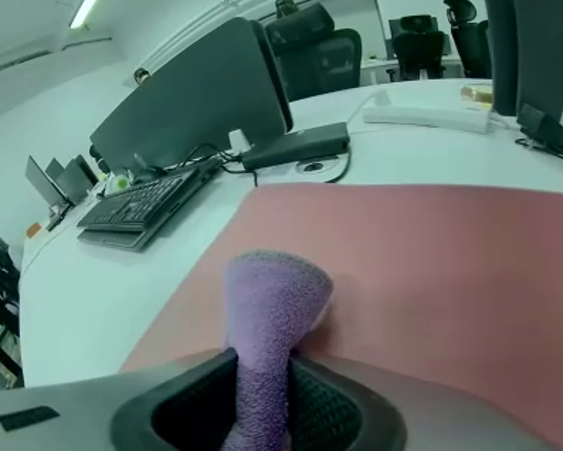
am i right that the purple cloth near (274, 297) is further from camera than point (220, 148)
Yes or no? no
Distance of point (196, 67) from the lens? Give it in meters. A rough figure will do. approximately 0.36 m
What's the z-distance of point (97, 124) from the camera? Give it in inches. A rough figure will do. approximately 112 in
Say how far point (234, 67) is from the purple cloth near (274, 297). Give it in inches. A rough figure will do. approximately 17 in
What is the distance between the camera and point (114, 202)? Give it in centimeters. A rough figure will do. approximately 41 cm
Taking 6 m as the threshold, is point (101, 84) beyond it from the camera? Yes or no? no
